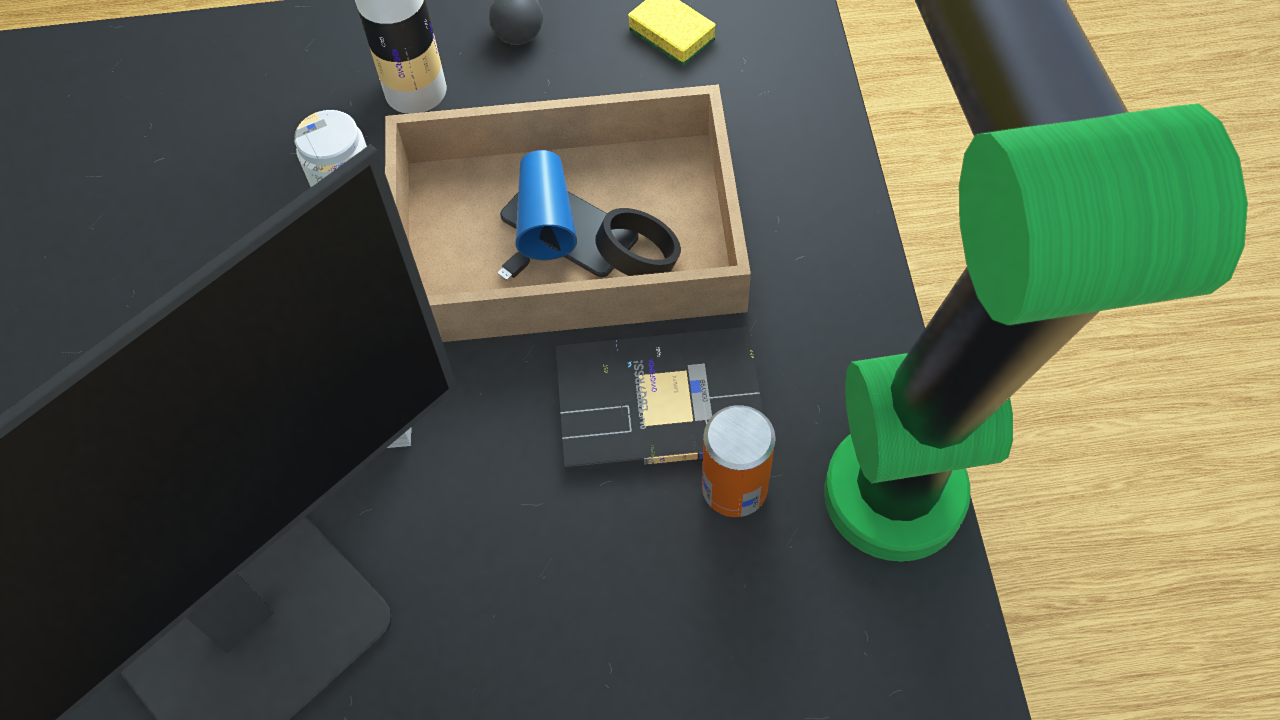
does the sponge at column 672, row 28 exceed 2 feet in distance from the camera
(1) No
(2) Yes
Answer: 2
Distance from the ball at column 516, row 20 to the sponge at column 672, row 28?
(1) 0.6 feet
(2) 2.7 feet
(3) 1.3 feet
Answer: 1
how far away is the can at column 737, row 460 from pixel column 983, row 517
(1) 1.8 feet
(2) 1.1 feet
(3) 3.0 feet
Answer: 3
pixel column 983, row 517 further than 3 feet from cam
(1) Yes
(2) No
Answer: 1
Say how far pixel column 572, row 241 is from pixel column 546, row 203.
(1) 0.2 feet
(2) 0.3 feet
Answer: 1
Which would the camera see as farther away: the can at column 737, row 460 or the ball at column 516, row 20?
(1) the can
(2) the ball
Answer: 2
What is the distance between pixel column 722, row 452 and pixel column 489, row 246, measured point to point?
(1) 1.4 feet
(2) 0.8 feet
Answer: 1
